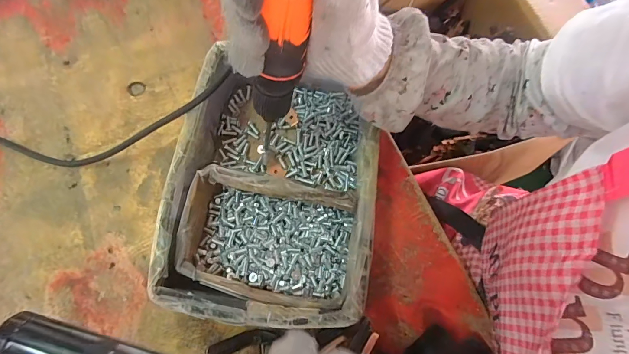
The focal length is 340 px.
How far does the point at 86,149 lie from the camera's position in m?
0.362

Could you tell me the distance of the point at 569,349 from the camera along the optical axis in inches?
7.98

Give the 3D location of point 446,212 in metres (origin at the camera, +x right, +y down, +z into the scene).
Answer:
(0.164, 0.044, 0.418)

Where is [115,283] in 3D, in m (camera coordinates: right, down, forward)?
(-0.186, 0.100, 0.315)

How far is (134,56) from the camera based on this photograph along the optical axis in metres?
0.406

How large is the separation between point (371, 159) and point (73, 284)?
30.0 centimetres

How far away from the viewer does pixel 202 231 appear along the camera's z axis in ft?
1.041

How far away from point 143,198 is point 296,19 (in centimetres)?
25.0

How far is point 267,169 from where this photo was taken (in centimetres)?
35.5

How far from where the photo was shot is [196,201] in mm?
310

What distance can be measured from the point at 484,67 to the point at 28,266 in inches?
17.70

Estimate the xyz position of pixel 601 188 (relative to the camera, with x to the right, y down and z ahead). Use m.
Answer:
(0.173, 0.007, 0.203)

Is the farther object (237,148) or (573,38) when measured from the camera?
(237,148)

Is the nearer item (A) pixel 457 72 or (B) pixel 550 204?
(B) pixel 550 204

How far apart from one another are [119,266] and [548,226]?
36.0 centimetres

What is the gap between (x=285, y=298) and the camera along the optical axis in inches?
10.43

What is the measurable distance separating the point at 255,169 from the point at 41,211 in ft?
0.711

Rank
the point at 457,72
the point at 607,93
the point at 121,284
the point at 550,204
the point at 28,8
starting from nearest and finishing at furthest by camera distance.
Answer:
1. the point at 607,93
2. the point at 550,204
3. the point at 457,72
4. the point at 121,284
5. the point at 28,8

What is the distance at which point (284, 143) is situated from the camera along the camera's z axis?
362 mm

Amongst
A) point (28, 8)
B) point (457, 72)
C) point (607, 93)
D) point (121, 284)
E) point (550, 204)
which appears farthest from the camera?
point (28, 8)

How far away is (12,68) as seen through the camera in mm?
389

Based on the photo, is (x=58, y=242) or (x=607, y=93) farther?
(x=58, y=242)

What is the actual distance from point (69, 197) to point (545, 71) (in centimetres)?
44.7
